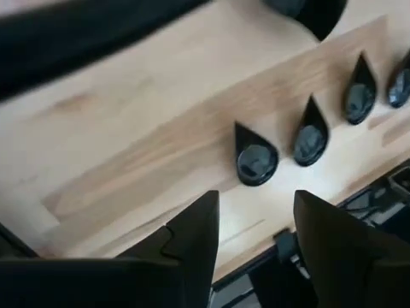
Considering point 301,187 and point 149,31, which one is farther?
point 301,187

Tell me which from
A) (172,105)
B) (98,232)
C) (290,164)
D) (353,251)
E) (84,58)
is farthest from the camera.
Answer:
(290,164)

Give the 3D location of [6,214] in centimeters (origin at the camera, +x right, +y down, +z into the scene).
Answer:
(-15.6, 4.8, 23.3)

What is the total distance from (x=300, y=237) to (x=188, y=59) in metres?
0.175

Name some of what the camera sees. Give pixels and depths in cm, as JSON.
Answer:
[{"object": "teardrop dishes", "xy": [309, 139], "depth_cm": 29.1}]

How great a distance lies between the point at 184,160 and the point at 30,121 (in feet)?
0.401

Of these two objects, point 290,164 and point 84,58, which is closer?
point 84,58

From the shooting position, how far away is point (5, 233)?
236 mm

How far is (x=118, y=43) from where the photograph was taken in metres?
0.206

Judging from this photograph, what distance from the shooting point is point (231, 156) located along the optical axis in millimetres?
282

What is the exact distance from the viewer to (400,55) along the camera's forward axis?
0.300m

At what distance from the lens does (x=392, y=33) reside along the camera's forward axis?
0.925 feet

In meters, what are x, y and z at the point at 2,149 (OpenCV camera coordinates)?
(-0.145, -0.003, 0.213)

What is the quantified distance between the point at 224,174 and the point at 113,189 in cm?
10.7

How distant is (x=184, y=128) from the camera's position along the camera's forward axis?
25.2cm

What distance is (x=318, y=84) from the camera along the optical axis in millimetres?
278

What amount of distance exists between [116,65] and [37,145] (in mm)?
84

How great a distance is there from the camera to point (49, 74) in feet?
0.661
